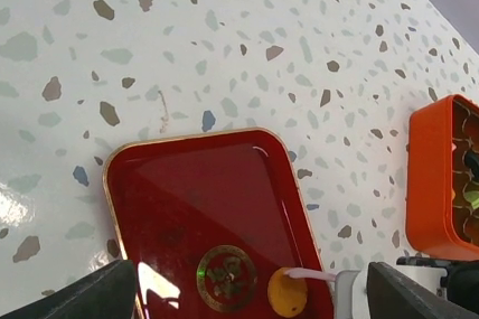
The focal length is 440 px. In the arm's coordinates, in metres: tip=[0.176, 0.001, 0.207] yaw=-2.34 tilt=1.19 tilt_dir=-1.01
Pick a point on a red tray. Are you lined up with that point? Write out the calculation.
Red tray: at (208, 208)
Spot straight below the gripper: (117, 301)
Offset right in the picture: about 0.067 m
Offset up in the picture: about 0.079 m
Picture right, in the arm's axes = (cos(yaw), sin(yaw)) = (cos(-2.34), sin(-2.34)) = (-0.696, -0.718)
Picture up, in the arm's axes = (-sin(yaw), cos(yaw)) = (0.718, -0.696)
Move = offset right * picture right + offset up * picture up = 0.067 * (-0.696, -0.718) + 0.079 * (0.718, -0.696) = (0.010, -0.103) m
Target = tip + move = (0.176, 0.001) + (0.010, -0.103) = (0.186, -0.102) m
Distance to move = sqrt(0.010^2 + (-0.103)^2) = 0.103 m
Lined up (within 0.02 m)? 0.103 >= 0.02, so no
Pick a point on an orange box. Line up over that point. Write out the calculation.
Orange box: at (444, 230)
Spot straight below the gripper: (117, 301)
Offset right in the picture: about 0.309 m
Offset up in the picture: about 0.079 m
Picture right, in the arm's axes = (cos(yaw), sin(yaw)) = (cos(-2.34), sin(-2.34)) = (-0.696, -0.718)
Picture up, in the arm's axes = (-sin(yaw), cos(yaw)) = (0.718, -0.696)
Move = offset right * picture right + offset up * picture up = 0.309 * (-0.696, -0.718) + 0.079 * (0.718, -0.696) = (-0.158, -0.277) m
Target = tip + move = (0.176, 0.001) + (-0.158, -0.277) = (0.018, -0.276) m
Distance to move = sqrt((-0.158)^2 + (-0.277)^2) = 0.319 m
Lined up to begin with (within 0.02 m)? 0.319 >= 0.02, so no
